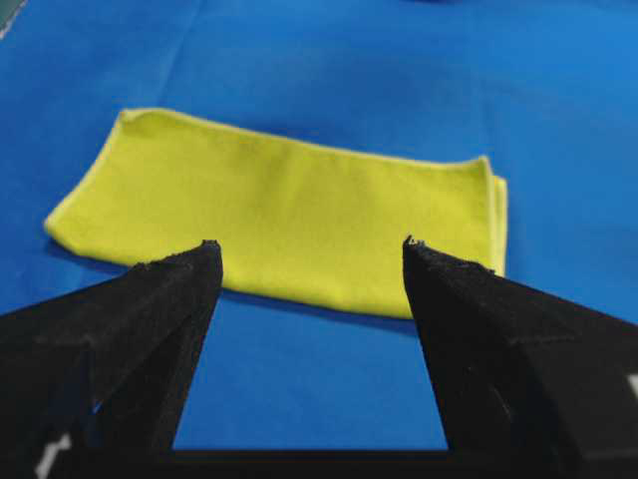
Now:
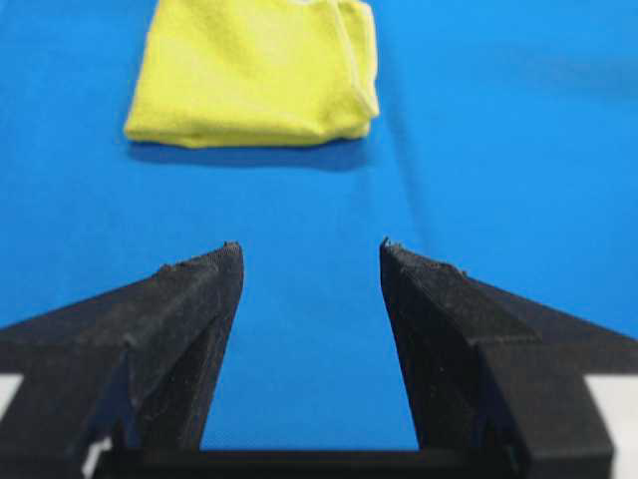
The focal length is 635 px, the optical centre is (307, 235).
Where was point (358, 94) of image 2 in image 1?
hidden
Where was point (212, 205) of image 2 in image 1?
[321, 392]
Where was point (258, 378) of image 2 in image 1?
out of view
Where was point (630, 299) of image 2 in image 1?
out of view
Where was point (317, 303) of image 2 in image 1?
out of view
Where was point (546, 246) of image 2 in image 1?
out of view
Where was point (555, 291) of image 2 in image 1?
out of view
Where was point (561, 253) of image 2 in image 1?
out of view
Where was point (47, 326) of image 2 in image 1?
on the gripper
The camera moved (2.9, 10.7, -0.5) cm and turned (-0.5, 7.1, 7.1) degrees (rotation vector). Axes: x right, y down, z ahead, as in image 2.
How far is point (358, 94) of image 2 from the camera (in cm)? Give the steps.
Match in image 1: hidden, so can't triangulate
Estimated depth ≈ 39.0 cm
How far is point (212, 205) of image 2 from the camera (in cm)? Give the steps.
Match in image 1: (321, 392)
Lens distortion: small
Corrected for the turn = (321, 392) rotated by (0.5, -7.1, -7.1) degrees = (261, 389)
Parallax in y = 389 - 205 = 184 px
Pixels from centre = 389 - 235 = 154 px
Depth = (focal length × move down - pixels from centre × move ahead) / parallax = (635 × 10.7 - 154 × (-0.5)) / 184 = (6794.5 - (-77)) / 184 = 6871.5 / 184 = 37.3 cm
